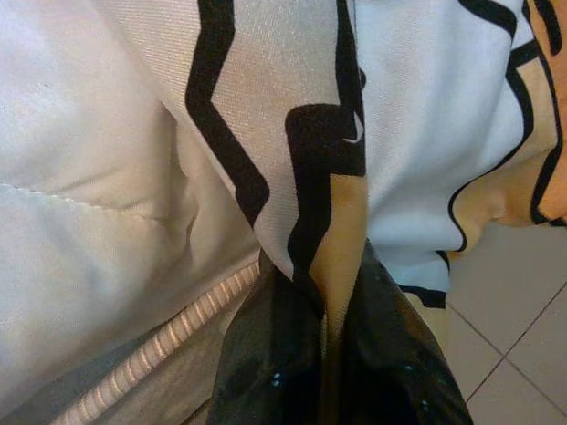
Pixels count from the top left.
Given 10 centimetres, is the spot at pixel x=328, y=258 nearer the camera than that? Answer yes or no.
yes
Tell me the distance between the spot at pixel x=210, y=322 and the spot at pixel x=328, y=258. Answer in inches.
2.9 inches
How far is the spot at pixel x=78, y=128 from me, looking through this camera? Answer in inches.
3.4 inches
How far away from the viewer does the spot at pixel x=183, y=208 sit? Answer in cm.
10.2 centimetres
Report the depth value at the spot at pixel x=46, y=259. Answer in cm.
9.1 centimetres
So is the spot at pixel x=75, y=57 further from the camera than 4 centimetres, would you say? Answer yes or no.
yes
